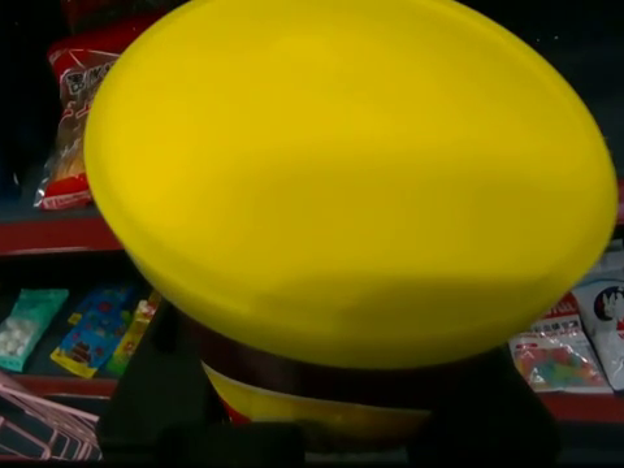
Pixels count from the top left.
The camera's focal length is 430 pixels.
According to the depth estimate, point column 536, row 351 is 69.4cm from the camera.
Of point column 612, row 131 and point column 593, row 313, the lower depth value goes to point column 612, row 131.
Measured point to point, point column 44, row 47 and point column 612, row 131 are 78.8cm apart.
